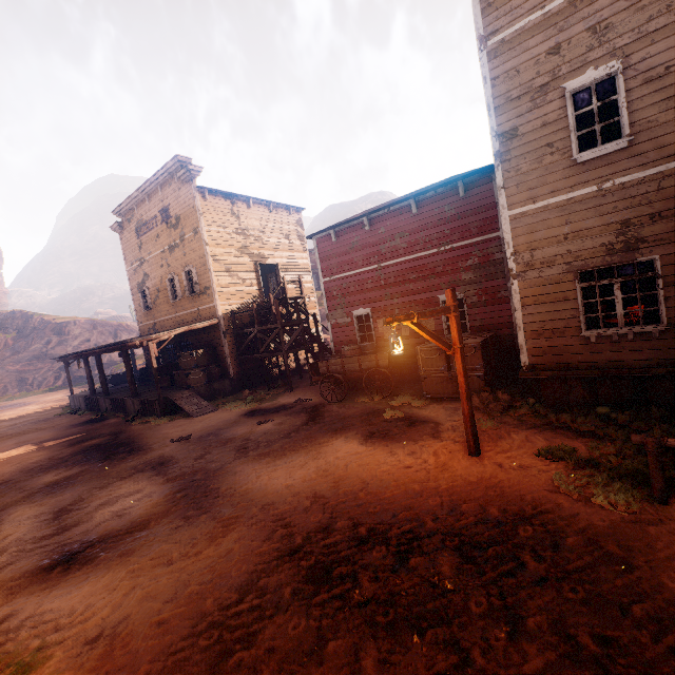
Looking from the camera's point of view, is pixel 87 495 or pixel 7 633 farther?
pixel 87 495

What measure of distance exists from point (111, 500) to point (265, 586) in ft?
17.8

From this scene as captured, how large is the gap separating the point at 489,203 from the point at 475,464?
28.4 feet

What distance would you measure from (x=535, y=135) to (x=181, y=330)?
15251 mm

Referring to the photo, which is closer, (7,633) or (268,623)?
(268,623)

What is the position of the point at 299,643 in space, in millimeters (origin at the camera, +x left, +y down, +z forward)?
(398, 3167, 3488)

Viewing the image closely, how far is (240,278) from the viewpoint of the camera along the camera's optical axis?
19.3 metres

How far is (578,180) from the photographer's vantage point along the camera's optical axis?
7445 millimetres

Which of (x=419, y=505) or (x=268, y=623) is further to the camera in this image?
(x=419, y=505)

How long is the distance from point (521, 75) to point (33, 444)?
21.6m

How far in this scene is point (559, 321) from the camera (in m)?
8.06

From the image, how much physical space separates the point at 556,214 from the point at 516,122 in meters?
2.39

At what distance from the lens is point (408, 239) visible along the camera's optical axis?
42.8 feet

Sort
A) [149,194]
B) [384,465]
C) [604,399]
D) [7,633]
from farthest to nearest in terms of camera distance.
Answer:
[149,194], [604,399], [384,465], [7,633]

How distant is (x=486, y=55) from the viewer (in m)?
8.11

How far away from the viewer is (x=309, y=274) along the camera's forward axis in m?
24.0

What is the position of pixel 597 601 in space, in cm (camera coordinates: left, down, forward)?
(-261, 265, 339)

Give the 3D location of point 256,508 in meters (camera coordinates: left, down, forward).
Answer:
(1.49, 3.17, 6.23)

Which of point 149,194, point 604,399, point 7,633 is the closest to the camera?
point 7,633

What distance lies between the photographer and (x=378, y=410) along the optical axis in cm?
1098

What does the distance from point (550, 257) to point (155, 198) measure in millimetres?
20894

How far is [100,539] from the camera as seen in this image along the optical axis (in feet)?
20.1

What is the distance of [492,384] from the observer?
35.3 ft
